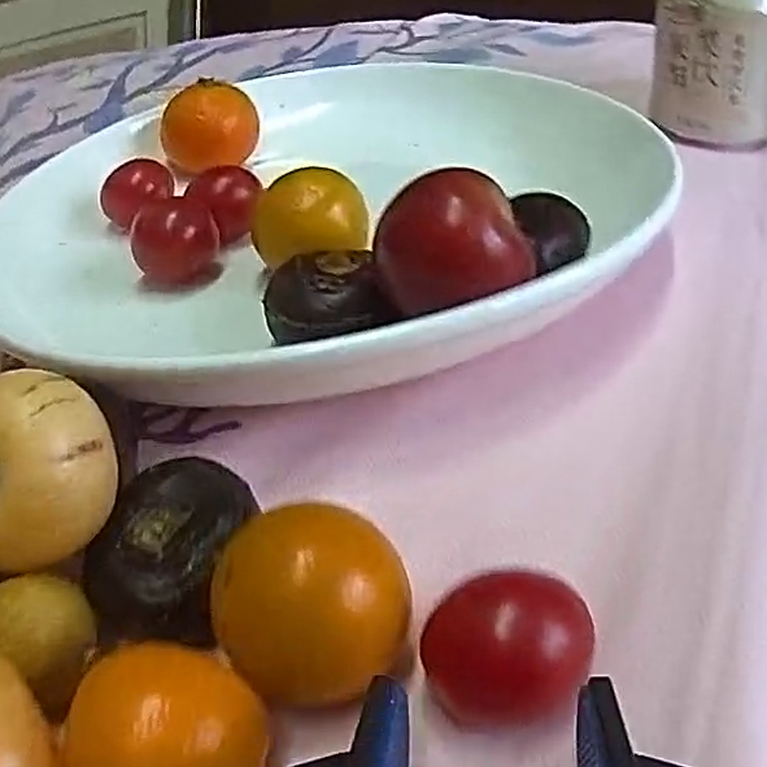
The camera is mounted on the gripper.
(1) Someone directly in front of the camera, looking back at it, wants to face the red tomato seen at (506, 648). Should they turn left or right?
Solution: left
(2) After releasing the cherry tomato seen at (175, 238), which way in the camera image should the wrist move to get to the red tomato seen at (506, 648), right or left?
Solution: right
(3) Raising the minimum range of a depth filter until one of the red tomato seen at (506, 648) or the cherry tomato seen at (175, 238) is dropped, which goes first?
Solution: the red tomato
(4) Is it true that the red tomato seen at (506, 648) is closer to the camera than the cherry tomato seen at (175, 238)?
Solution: yes
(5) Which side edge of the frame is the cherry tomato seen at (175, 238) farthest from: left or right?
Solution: right
